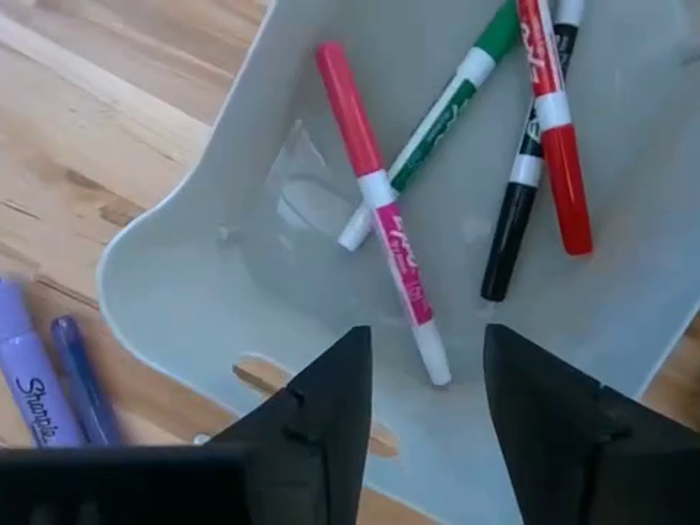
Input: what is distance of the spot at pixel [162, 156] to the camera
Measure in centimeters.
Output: Depth: 20.4 cm.
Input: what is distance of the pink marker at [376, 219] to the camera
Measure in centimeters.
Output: Depth: 17.7 cm.
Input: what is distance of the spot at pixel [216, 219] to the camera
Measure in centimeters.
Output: Depth: 17.4 cm.
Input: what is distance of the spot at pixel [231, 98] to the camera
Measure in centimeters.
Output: Depth: 14.0 cm.
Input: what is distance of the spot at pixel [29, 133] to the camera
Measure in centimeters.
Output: Depth: 21.0 cm.
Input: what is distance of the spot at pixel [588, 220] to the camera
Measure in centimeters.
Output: Depth: 16.7 cm.
